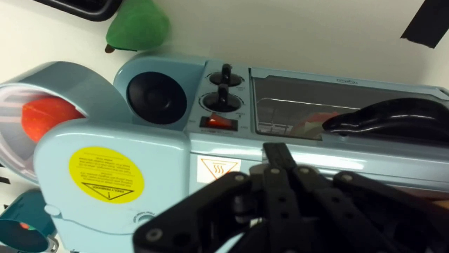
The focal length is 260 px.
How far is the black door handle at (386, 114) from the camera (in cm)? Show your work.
True span ~ 3.2 cm
Opposite edges: (385, 139), (388, 99)
Apparent span = sqrt((388 - 385)**2 + (139 - 99)**2) = 40 px
Distance = focal length * true span / apparent span = 260 * 3.2 / 40 = 20.8 cm
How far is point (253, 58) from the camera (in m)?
0.365
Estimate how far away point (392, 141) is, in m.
0.212
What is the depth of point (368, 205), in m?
0.113
